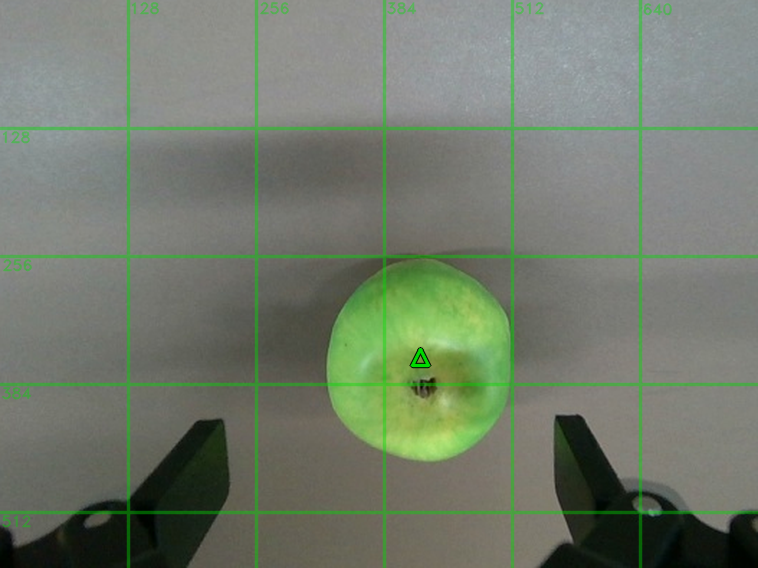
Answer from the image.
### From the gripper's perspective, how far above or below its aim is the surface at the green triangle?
5 mm up.

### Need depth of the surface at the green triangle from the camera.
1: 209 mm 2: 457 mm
1

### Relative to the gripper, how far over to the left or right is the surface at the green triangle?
9 mm to the right.

